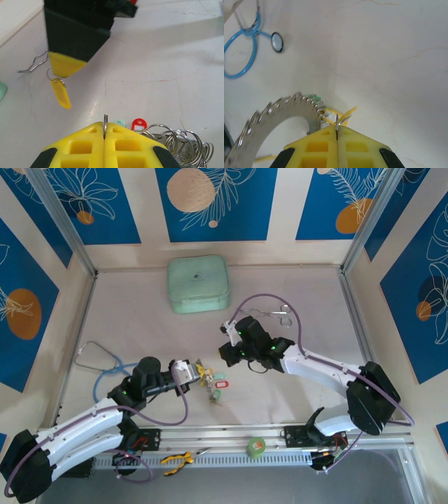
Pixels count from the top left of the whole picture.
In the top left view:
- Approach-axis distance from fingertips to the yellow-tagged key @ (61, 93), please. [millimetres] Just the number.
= 79
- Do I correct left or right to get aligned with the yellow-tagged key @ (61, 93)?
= left
